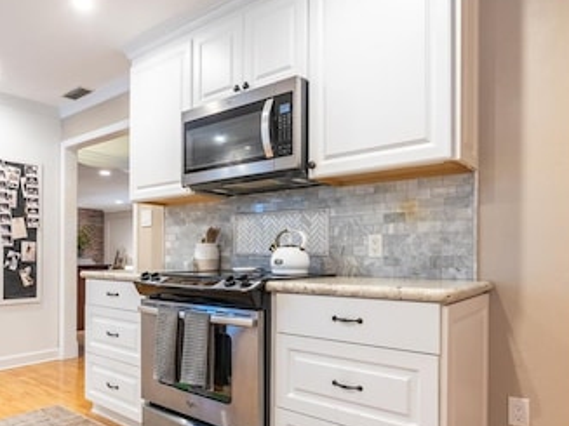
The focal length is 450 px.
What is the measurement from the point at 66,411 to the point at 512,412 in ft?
8.27

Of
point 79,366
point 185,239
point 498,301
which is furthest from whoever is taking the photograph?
point 79,366

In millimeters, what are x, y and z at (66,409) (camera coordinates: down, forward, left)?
(1319, 2686, 1462)

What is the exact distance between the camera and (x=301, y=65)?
2.24 m

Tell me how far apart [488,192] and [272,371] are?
1.18 meters

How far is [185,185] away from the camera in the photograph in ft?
8.27

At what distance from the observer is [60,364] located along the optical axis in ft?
12.6

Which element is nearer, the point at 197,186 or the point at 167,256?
the point at 197,186

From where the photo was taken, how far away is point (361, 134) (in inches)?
80.1

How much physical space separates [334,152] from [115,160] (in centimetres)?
507

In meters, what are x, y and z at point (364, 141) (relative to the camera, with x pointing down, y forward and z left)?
(-0.29, 2.02, -0.32)

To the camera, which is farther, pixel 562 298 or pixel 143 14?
pixel 143 14

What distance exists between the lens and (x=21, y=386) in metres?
3.11

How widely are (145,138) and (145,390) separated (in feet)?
5.12

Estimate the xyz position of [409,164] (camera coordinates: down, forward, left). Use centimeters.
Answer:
(-18, 191, -48)

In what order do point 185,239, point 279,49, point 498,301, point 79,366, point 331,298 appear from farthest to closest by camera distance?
point 79,366 → point 185,239 → point 279,49 → point 498,301 → point 331,298

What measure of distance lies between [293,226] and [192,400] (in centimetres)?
107

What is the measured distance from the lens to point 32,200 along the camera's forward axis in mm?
3979

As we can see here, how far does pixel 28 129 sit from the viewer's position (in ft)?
13.3

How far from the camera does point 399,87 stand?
196 centimetres

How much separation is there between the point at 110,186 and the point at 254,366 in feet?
26.3

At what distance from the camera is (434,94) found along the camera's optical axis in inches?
74.1
